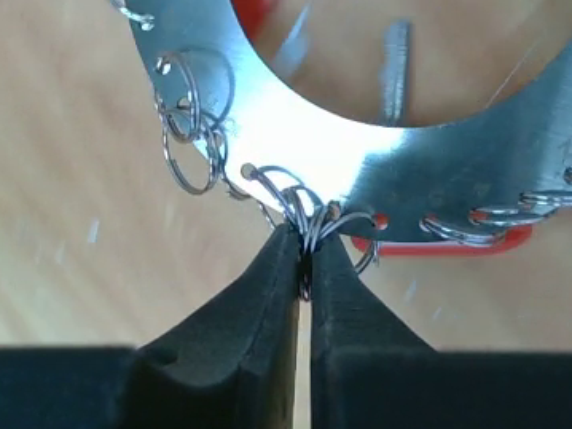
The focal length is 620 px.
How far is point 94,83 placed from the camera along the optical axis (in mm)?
180

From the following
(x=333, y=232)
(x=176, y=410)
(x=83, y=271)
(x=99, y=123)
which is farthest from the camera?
(x=83, y=271)

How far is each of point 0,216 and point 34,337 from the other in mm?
45

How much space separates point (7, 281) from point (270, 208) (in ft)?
0.333

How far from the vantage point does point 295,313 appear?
3.79 inches

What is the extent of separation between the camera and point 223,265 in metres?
0.195

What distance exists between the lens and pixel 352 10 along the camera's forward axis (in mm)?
157

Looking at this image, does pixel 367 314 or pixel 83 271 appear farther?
pixel 83 271

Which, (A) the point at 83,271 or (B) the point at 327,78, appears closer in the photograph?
(B) the point at 327,78

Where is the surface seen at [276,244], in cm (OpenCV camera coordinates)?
(-0.2, 0.6, 13.2)

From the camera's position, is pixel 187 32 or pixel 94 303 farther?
pixel 94 303

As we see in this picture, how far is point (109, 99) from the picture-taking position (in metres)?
0.182

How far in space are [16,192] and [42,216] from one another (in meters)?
0.011

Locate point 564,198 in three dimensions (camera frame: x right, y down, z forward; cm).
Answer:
(6.6, -0.4, 14.3)

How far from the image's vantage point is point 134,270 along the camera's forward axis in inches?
7.97

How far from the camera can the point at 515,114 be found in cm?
14.1

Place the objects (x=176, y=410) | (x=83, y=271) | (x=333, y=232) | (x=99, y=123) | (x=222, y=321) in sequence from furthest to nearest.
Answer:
(x=83, y=271) > (x=99, y=123) > (x=333, y=232) > (x=222, y=321) > (x=176, y=410)

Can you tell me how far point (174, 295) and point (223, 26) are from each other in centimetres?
9.0

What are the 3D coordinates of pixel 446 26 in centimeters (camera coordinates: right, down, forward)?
(4.1, -4.8, 15.4)

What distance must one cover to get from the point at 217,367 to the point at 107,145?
130 millimetres

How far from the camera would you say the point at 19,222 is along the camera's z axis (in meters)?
0.204

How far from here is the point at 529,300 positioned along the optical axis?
0.178 meters
